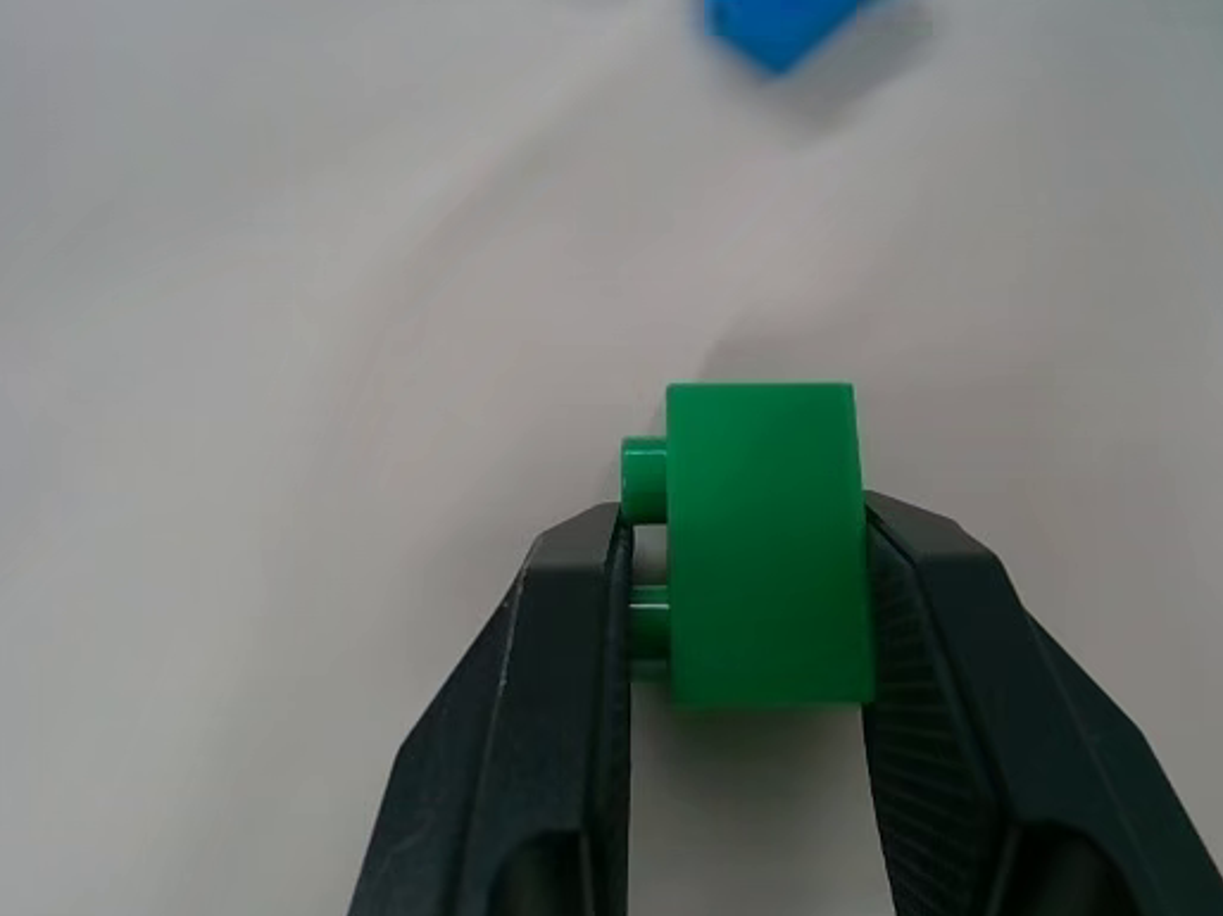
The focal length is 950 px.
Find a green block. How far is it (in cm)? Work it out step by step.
Position in the image: (762, 541)
Opposite edges: (736, 385), (754, 708)
Size in pixels = sqrt((754 - 736)^2 + (708 - 385)^2) = 324 px
Actual size ≈ 3.0 cm
Depth = focal length * actual size / size in pixels = 950 * 3.0 / 324 = 8.8 cm
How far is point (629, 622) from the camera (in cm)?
8.5
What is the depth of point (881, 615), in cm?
8.0
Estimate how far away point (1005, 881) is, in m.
0.060
